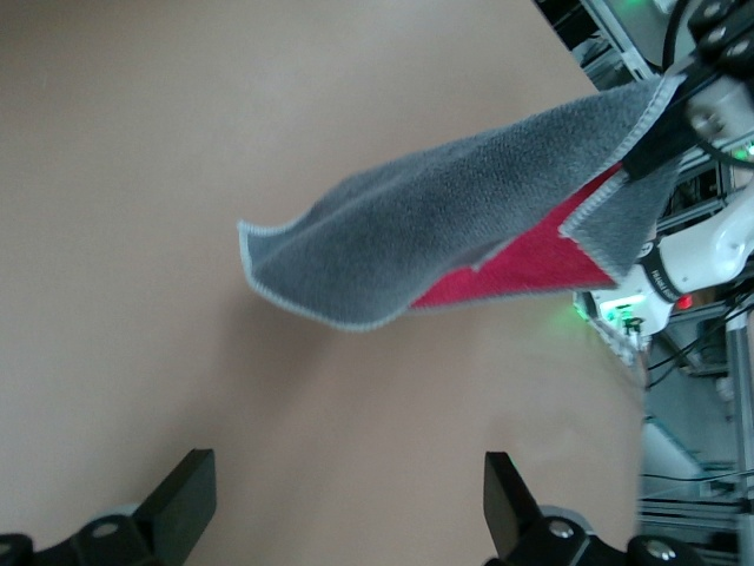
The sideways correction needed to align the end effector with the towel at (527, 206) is 8.8 cm right.
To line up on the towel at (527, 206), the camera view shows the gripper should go up.
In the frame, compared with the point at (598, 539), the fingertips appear higher.
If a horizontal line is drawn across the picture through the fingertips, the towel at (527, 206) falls above it.
